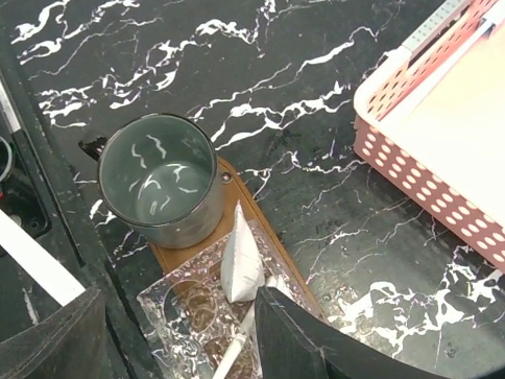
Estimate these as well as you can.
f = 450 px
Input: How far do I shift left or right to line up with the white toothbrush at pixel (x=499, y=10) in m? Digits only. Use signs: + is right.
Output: +0.289
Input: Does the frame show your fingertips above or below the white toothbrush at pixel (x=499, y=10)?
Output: below
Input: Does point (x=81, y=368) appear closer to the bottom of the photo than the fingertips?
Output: yes
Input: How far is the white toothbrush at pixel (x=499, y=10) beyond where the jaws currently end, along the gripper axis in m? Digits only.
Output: 0.322
